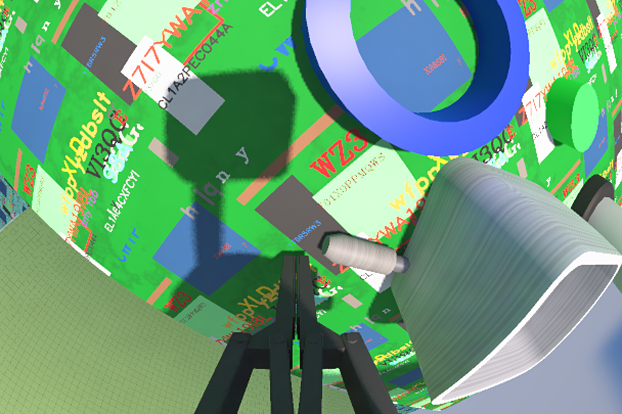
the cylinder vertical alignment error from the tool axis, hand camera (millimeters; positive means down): -106
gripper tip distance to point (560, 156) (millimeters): 215
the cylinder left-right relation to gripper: right
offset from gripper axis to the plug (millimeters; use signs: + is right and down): (+36, -14)
